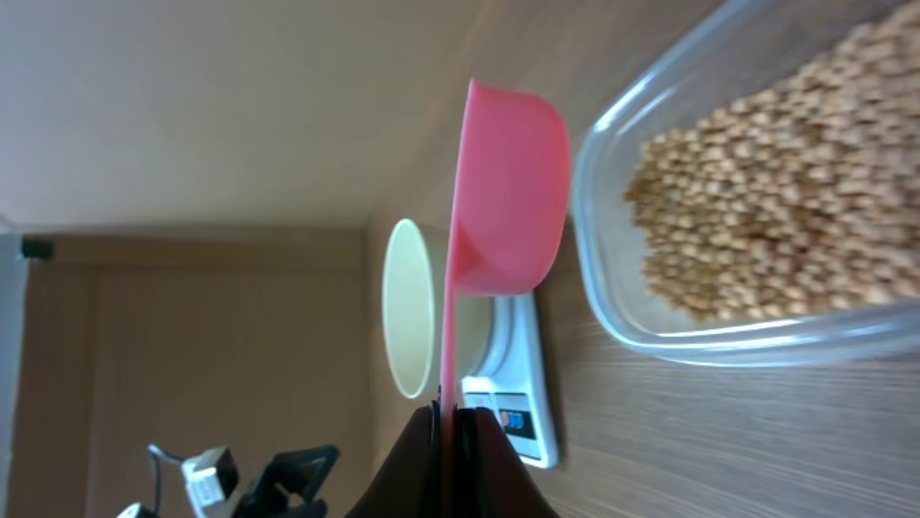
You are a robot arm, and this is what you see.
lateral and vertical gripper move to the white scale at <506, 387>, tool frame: right 0.04 m / down 0.21 m
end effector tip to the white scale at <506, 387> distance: 0.34 m
